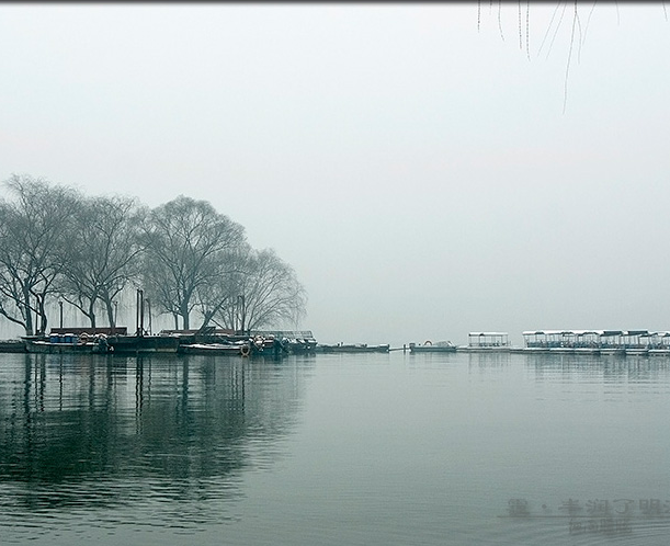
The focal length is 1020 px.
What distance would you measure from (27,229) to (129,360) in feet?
54.2

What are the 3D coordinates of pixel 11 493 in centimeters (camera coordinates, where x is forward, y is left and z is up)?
(1116, 363, -248)

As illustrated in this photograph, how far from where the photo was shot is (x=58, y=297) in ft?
241

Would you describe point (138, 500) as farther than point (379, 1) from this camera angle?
Yes

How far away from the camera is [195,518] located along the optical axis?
9954 mm

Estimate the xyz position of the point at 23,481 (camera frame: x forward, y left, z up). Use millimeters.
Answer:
(11955, 3737, -2504)

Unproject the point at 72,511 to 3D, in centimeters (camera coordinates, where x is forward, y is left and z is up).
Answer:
(1015, 267, -243)

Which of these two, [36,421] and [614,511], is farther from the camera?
[36,421]

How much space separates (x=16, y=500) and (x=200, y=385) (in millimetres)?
21844

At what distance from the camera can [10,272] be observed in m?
70.6

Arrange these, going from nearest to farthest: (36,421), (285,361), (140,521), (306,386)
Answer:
(140,521)
(36,421)
(306,386)
(285,361)

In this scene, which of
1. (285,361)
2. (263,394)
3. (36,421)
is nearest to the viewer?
(36,421)

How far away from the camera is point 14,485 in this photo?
11726mm

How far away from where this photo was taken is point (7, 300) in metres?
72.4

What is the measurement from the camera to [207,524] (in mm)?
9695

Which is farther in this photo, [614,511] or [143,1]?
[614,511]

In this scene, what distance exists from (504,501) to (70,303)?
66.8m

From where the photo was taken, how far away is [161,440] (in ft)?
53.0

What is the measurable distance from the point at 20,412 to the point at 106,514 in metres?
11.5

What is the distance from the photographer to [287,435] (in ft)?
57.7

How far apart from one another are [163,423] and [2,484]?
7.10 metres

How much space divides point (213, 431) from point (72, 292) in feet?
190

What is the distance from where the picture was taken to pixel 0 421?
18.8m
